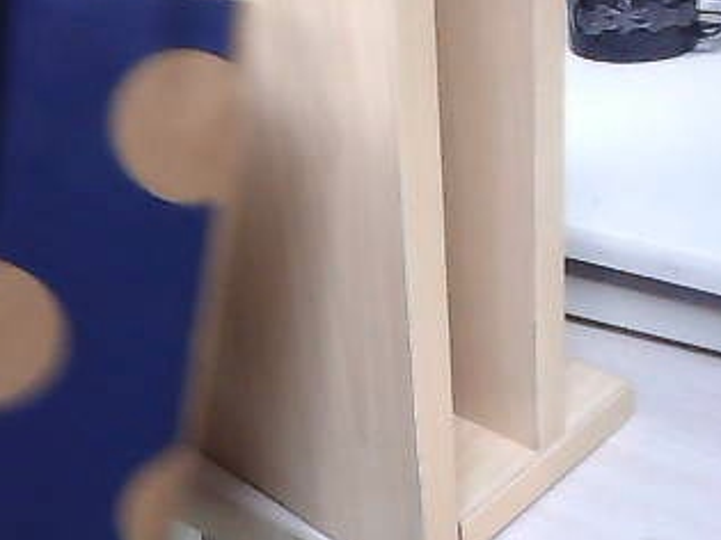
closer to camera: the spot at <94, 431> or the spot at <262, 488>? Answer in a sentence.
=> Of the spot at <94, 431> and the spot at <262, 488>, the lower depth value goes to the spot at <94, 431>.
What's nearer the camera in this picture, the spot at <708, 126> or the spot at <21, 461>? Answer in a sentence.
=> Measured from the camera, the closer of the spot at <708, 126> and the spot at <21, 461> is the spot at <21, 461>.
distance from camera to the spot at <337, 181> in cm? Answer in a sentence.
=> Along the camera's viewing axis, the spot at <337, 181> is 29cm out.
